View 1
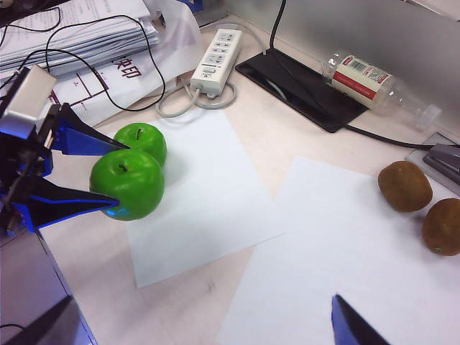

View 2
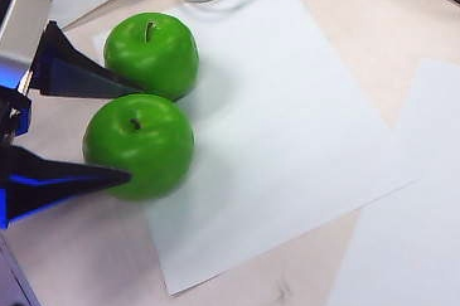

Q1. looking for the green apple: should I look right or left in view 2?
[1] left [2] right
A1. 1

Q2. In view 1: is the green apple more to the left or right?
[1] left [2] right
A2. 1

